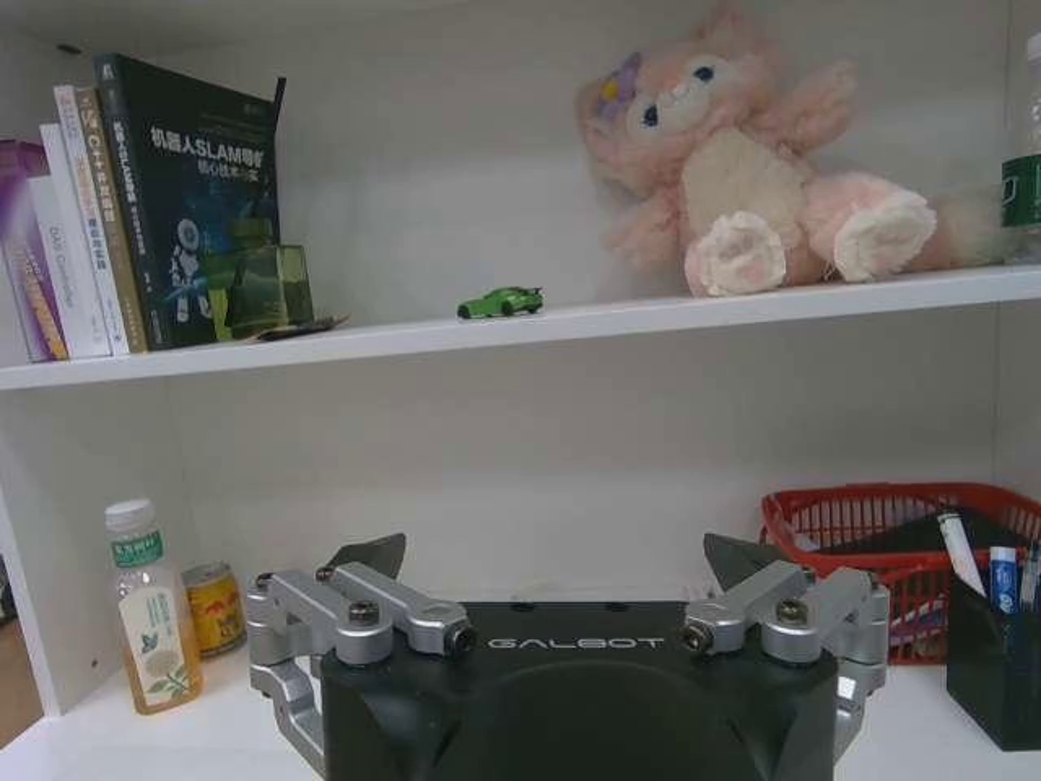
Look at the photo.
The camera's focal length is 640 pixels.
Query: If you measured straight from the bottle at pixel <160, 650> to the green label at pixel <139, 552> with a ruler, what would you get? (Unit: centimetres)
Result: 9.6 cm.
Query: what length is the bottle at pixel <160, 650>
(Unit: centimetres)
Result: 20.7 cm.
Query: what is distance of the tiny green toy car to the camera
(Unit: centimetres)
Result: 54.1 cm.
